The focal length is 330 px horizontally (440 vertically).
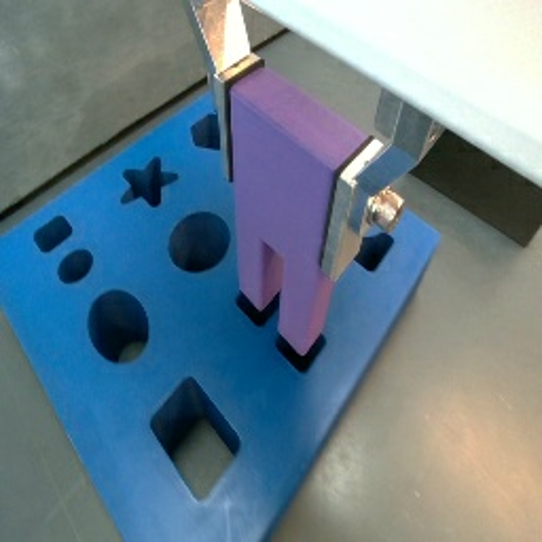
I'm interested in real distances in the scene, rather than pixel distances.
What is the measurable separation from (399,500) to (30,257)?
0.860 ft

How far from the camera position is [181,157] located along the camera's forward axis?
0.269 metres

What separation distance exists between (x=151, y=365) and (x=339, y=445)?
12.2 centimetres

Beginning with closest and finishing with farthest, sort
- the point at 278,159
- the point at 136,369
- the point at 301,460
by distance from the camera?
the point at 278,159 → the point at 301,460 → the point at 136,369

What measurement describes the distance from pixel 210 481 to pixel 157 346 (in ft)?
0.233

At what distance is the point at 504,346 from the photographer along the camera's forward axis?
0.796 feet

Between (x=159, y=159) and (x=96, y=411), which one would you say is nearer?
(x=96, y=411)

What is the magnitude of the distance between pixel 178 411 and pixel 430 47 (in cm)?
17.7

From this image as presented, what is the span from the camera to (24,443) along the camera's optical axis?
0.695ft

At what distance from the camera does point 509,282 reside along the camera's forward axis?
10.61 inches

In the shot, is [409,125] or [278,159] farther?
[278,159]

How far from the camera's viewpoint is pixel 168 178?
0.865 feet

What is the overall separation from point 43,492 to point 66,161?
0.782 ft

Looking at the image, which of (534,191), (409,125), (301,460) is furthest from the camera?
(534,191)

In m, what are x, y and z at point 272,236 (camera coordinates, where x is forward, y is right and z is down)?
(0.154, 0.003, -0.013)

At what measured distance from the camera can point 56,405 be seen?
0.172 m

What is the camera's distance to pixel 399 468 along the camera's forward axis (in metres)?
0.203

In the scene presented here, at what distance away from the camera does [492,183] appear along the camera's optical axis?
284 mm

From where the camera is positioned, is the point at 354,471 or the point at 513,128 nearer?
the point at 513,128

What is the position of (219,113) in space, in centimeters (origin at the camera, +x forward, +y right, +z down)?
(14.1, -1.9, -5.1)

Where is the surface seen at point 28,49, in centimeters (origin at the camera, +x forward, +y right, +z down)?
(31.3, -22.5, -16.0)

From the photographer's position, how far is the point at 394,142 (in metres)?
0.094

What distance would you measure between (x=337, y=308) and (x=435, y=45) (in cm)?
14.3
